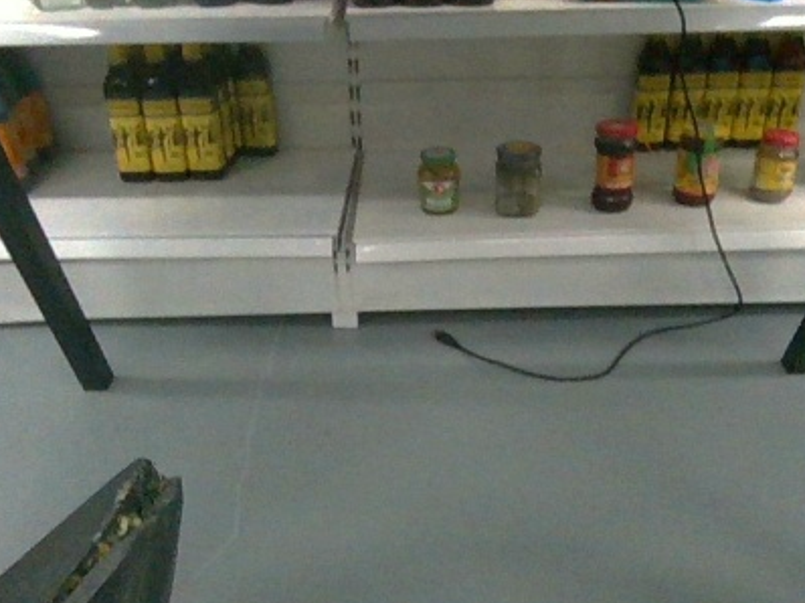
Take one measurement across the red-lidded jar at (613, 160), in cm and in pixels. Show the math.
Actual size ~ 14.5 cm
Endpoints: (611, 212), (616, 121)
Size in the image = sqrt((616 - 611)**2 + (212 - 121)**2) = 91 px
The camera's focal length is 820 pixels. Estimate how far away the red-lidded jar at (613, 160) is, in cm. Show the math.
Distance = focal length * actual size / size in the image = 820 * 14.5 / 91 = 130.7 cm
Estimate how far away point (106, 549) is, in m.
0.083
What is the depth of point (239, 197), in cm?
138.1
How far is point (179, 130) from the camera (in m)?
1.380
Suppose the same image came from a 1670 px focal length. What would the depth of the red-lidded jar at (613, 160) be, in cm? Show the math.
Distance = focal length * actual size / size in the image = 1670 * 14.5 / 91 = 266.1 cm
